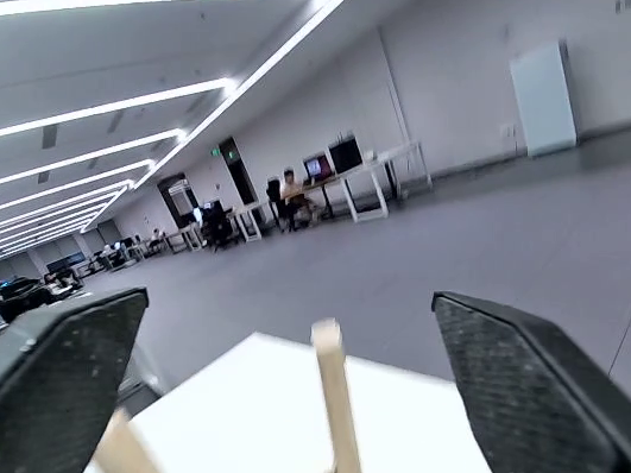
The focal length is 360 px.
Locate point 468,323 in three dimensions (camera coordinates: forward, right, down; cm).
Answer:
(8.3, 3.5, 2.0)

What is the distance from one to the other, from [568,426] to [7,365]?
8.7cm

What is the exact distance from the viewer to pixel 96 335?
71 mm

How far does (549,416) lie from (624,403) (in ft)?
0.033

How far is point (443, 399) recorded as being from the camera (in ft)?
1.469

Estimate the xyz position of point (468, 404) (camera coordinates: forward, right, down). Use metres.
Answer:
(0.082, 0.035, 0.039)

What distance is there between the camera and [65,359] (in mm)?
62

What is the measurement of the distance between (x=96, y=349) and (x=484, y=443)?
0.084 metres

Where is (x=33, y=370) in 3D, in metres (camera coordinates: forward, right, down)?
(0.054, -0.046, 0.022)

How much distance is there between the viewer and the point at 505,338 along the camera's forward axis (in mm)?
70

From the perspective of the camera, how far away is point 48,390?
0.057 m

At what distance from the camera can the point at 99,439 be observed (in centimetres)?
6.9

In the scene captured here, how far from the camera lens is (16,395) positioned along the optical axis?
0.050 metres

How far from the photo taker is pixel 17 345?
0.183 feet

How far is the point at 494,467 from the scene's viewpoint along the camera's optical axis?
7.1cm
